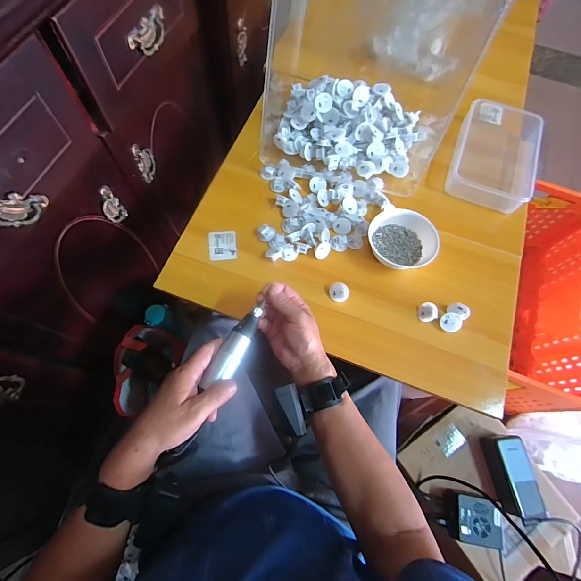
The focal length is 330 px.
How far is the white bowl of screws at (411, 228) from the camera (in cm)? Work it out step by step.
Edges: (367, 237), (439, 237)
True size ≈ 13.1 cm
Size in pixels = 439 − 367 = 72 px
Distance = focal length × true size ÷ size in pixels = 330 × 13.1 ÷ 72 = 60.0 cm
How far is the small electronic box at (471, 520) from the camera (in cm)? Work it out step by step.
Edges: (450, 491), (501, 550)
True size ≈ 14.0 cm
Size in pixels = √((501 − 450)² + (550 − 491)²) = 78 px
Distance = focal length × true size ÷ size in pixels = 330 × 14.0 ÷ 78 = 59.2 cm
